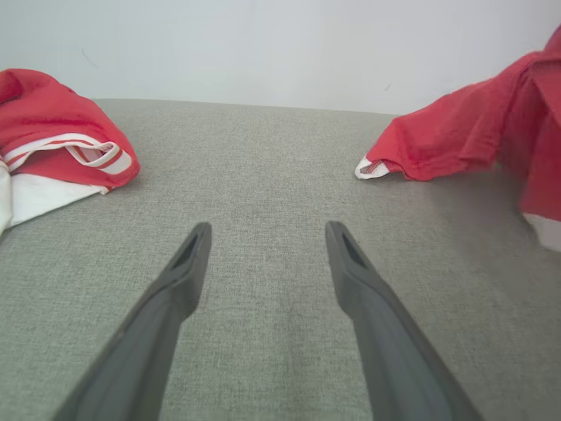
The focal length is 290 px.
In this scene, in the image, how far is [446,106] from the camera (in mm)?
256

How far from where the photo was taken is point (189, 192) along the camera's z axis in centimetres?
23.3

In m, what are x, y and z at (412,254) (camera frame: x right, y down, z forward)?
(0.093, 0.031, 0.204)

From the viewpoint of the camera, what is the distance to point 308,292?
0.575 feet

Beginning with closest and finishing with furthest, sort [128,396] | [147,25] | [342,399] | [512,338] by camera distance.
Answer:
[128,396] < [342,399] < [512,338] < [147,25]

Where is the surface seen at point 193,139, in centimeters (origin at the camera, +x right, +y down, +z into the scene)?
(-9.5, -7.7, 30.6)

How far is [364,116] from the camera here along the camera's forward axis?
40.6cm

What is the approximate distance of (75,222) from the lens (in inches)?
7.84

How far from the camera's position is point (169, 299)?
72mm

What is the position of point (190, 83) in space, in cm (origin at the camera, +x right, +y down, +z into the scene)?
(-18.6, -26.1, 58.3)

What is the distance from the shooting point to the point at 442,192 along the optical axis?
259mm

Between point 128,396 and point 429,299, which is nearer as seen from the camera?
point 128,396

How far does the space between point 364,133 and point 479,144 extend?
0.458 ft

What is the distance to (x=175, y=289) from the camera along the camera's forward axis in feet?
0.248

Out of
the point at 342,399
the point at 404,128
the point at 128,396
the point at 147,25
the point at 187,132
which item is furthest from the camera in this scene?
the point at 147,25

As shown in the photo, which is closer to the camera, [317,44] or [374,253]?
[374,253]

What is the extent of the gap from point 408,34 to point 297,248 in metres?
0.549

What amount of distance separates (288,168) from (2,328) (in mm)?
234

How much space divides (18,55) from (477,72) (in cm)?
93.0

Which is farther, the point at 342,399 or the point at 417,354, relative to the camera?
the point at 342,399

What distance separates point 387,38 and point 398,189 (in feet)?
1.427

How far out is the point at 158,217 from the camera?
209mm

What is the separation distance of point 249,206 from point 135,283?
0.099 meters
